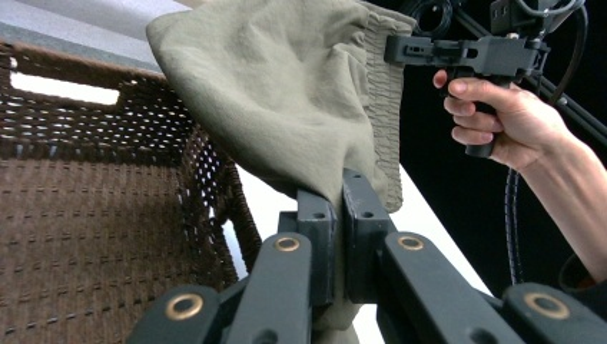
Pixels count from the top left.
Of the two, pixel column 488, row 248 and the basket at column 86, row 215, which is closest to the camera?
the basket at column 86, row 215
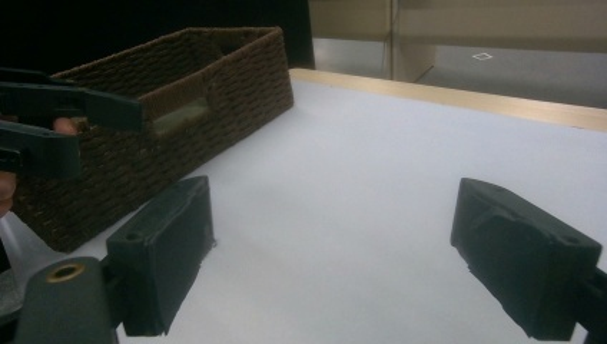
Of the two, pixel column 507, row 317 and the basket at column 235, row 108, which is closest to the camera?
pixel column 507, row 317
